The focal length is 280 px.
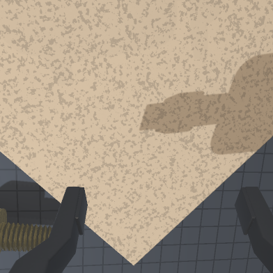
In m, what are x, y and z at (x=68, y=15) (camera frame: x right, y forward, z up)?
(-0.034, 0.143, 0.061)

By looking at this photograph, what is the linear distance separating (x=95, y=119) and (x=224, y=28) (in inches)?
3.42

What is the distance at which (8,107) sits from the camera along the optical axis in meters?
0.147

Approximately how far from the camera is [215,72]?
160 millimetres

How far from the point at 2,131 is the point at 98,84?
0.056 metres

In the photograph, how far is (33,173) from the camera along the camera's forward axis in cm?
15.5

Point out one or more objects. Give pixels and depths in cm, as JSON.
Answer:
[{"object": "box", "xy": [132, 72], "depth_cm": 15.3}]

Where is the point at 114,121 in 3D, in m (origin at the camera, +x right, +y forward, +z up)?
(-0.012, 0.156, 0.008)

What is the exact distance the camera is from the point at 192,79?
0.158 meters

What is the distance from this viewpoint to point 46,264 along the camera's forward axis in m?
0.086

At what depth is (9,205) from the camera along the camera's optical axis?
213mm

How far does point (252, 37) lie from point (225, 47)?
0.055ft

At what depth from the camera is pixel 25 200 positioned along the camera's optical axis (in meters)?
0.214

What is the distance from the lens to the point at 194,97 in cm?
16.0

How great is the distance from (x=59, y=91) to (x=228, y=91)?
0.310 feet
